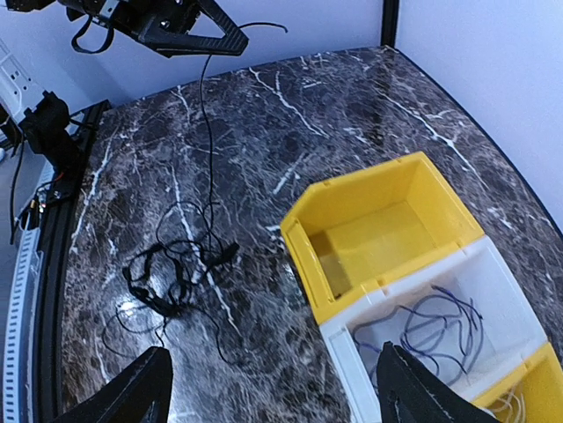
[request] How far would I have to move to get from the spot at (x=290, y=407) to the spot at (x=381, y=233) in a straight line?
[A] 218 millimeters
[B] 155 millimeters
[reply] A
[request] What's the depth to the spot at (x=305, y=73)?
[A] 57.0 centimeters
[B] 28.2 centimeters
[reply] A
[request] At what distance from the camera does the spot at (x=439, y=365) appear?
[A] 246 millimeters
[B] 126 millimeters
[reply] A
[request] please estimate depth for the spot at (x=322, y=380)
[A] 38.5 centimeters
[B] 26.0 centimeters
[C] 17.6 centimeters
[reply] B
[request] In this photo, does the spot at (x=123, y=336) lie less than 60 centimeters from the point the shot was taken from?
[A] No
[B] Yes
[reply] B
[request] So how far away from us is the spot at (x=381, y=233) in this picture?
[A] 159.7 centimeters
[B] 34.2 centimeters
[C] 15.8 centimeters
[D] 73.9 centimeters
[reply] B
